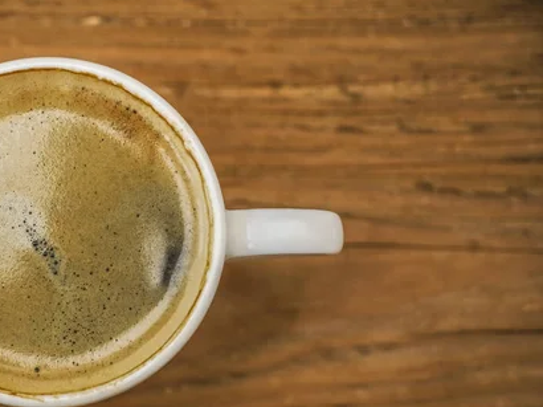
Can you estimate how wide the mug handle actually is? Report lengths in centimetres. 1.1 cm
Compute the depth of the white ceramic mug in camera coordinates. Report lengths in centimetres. 28.2 cm
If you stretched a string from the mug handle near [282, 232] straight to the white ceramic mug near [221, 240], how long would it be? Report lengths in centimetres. 1.5 cm
